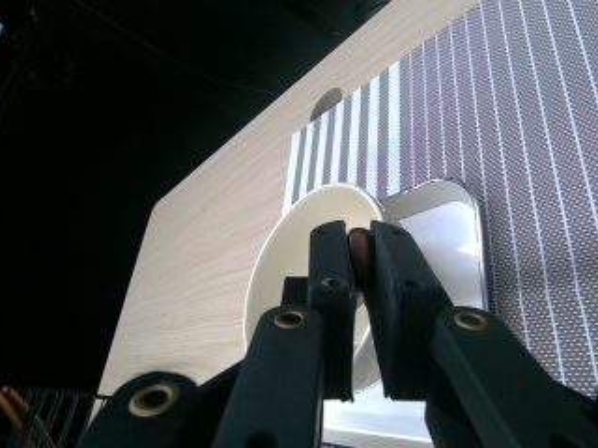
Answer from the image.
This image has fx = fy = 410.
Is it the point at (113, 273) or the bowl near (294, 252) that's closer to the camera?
The bowl near (294, 252).
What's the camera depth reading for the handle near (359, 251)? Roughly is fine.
Around 109 millimeters.
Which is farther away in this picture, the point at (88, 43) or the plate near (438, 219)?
The point at (88, 43), by depth.
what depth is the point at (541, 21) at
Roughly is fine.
I'd estimate 244 millimeters.
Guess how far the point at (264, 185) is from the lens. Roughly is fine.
473 millimeters.
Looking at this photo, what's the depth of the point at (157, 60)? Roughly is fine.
I'd say 1519 millimeters.
